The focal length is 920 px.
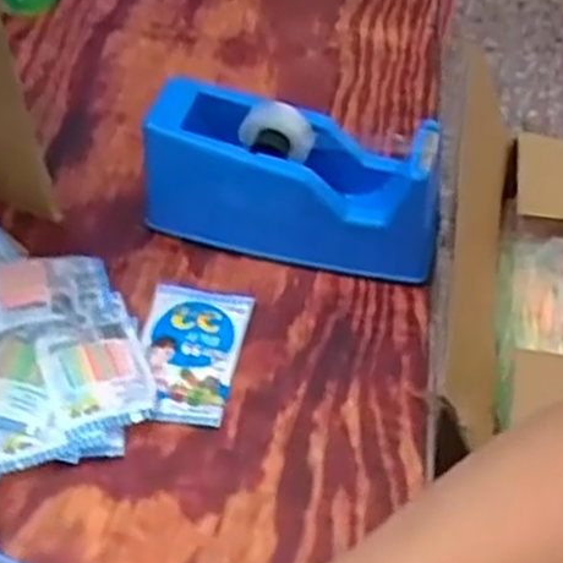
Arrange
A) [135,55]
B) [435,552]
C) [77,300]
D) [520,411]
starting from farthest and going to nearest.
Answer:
[135,55], [520,411], [77,300], [435,552]

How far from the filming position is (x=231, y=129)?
0.657m

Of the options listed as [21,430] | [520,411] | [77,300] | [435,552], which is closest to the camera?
[435,552]

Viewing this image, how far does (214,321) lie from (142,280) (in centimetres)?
7.1

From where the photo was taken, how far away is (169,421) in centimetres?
57.8

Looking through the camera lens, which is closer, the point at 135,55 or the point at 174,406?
the point at 174,406

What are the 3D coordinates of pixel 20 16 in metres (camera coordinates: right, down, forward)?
(-0.249, -0.252, 0.890)

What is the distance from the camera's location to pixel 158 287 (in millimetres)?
642

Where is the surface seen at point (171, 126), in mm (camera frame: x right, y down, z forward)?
(-73, -103, 621)

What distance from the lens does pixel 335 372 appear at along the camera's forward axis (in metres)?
0.599

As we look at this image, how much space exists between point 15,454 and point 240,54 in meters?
0.450

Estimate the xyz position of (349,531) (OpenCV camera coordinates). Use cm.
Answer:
(3.9, 14.3, 52.3)

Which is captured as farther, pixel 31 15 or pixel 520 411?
pixel 31 15

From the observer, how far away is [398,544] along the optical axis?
0.386 m

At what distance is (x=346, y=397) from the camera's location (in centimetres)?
58.7

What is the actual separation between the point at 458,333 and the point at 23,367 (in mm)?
784

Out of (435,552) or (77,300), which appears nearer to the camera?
(435,552)

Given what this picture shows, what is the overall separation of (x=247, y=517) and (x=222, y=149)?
239 millimetres

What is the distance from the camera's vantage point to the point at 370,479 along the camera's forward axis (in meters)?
0.548

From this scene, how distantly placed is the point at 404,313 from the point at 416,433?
9.6 centimetres

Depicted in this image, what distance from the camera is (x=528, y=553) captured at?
1.241 feet

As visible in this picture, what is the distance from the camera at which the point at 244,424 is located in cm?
58.6

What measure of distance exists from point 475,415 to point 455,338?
0.124 metres
